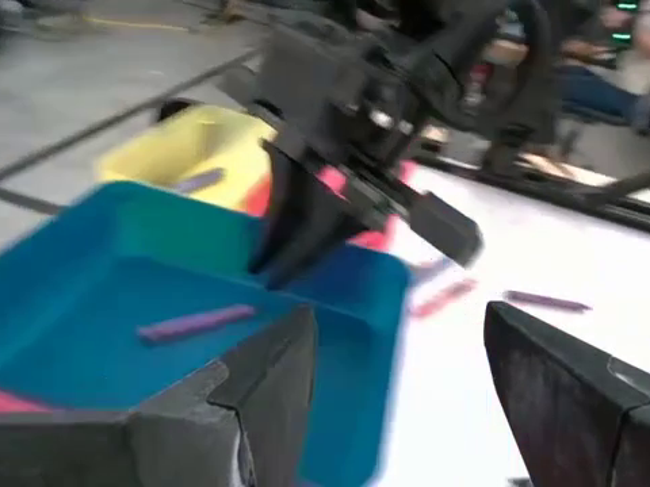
Q1. Could you check if the crayon at pixel column 201, row 179 is closer to the camera than 71 cm? (Y/N)
A1. Y.

Q2. Which of point column 516, row 422 and point column 25, row 50 is at the front, depth-wise?
A2. Point column 516, row 422.

Q3. At what distance from the camera does point column 198, row 310 appear (centimetres)?
A3. 37 cm.

